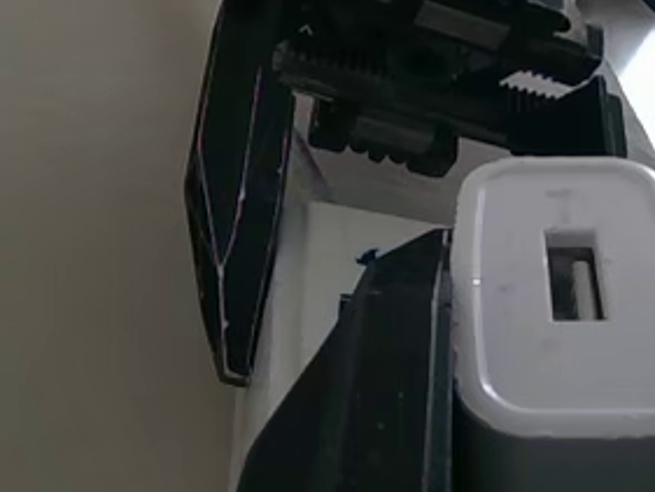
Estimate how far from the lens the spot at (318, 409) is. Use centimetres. Approximately 7.0 centimetres
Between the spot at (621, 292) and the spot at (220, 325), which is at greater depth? The spot at (220, 325)
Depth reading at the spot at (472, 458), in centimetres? Approximately 7.5 centimetres
